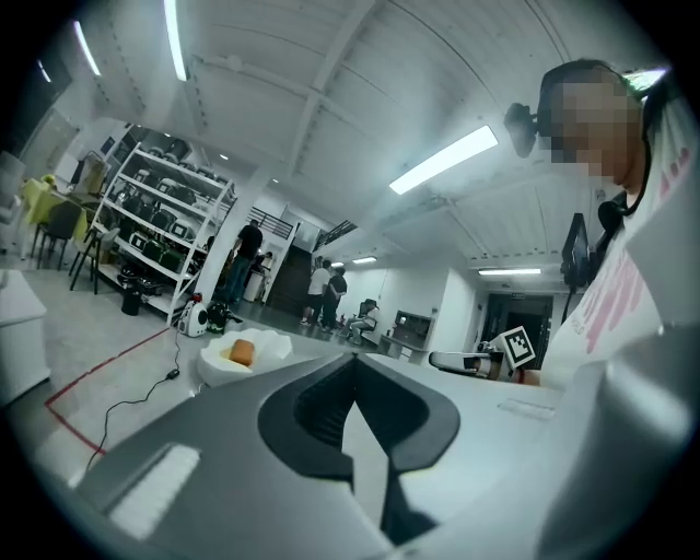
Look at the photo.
<question>I'd like the distance from the camera to the pillow at (242, 351). Use m. Format: JSON</question>
<answer>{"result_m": 1.23}</answer>
<question>Of the spot at (411, 201) and the spot at (445, 138), which one is farther from the camera? Format: JSON</question>
<answer>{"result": "spot at (411, 201)"}</answer>
<question>Which object, the spot at (423, 189) or the spot at (282, 294), has more distance to the camera? Format: JSON</question>
<answer>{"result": "spot at (282, 294)"}</answer>
<question>What's the z-distance of the spot at (313, 208) from the camera? Use m. Format: JSON</question>
<answer>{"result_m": 7.68}</answer>
<question>Under 3m from the camera, the spot at (441, 177)? Format: JSON</question>
<answer>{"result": true}</answer>
<question>How far would I have to move to get from the spot at (441, 177) to the spot at (411, 201) in a straight line? Use m. Format: JSON</question>
<answer>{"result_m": 0.67}</answer>
<question>Distance, the pillow at (242, 351) to the spot at (313, 208)? Use m. Format: JSON</question>
<answer>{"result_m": 7.61}</answer>
<question>Now find how far the spot at (491, 208) is from the spot at (445, 138). Use m. Format: JSON</question>
<answer>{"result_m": 1.23}</answer>
